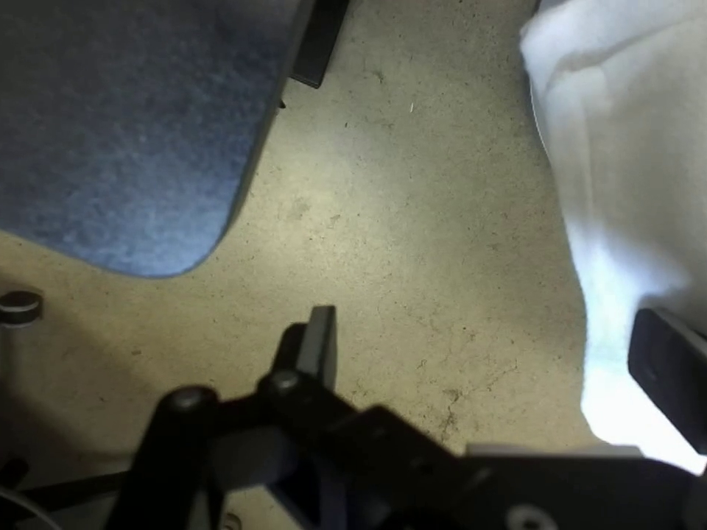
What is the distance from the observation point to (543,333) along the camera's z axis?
40.73 inches

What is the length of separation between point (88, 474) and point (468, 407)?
2.749 ft

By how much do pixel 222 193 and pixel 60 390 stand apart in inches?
47.38

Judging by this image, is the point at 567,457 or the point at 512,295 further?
the point at 512,295

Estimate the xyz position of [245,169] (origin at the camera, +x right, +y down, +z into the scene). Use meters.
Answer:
(-0.024, -0.022, 0.124)

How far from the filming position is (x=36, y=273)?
1067 mm

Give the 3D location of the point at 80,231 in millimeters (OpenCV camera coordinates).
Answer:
(-64, -8, 130)

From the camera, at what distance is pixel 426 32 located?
843 mm

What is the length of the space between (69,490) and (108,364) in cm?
26.3

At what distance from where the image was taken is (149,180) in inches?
4.92

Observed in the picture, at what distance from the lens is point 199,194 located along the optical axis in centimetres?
12.5

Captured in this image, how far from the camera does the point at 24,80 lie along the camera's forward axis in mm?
119

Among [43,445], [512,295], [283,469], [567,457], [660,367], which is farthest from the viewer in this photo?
[43,445]

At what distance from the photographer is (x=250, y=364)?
43.72 inches

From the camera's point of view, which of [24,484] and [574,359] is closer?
[574,359]

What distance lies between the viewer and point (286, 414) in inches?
4.17

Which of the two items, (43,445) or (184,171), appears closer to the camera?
(184,171)

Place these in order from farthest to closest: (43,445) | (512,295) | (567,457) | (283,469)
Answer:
(43,445)
(512,295)
(283,469)
(567,457)

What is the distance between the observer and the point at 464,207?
0.966 metres

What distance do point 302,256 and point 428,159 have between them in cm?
29.5

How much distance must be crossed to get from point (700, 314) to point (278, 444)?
0.113m

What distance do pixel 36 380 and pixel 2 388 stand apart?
7.7 cm

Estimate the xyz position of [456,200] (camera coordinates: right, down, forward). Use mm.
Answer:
(186, -116, 962)
